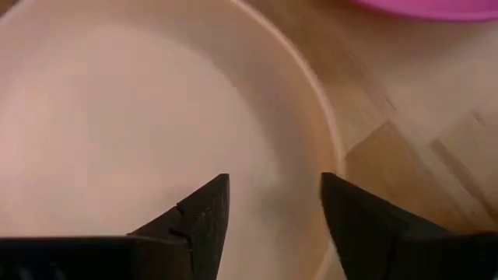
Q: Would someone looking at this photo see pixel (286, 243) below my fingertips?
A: Yes.
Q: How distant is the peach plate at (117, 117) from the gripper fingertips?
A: 9.0 centimetres.
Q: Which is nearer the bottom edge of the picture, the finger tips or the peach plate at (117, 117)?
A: The finger tips.
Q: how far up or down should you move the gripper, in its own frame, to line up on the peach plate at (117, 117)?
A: 2.1 centimetres up.
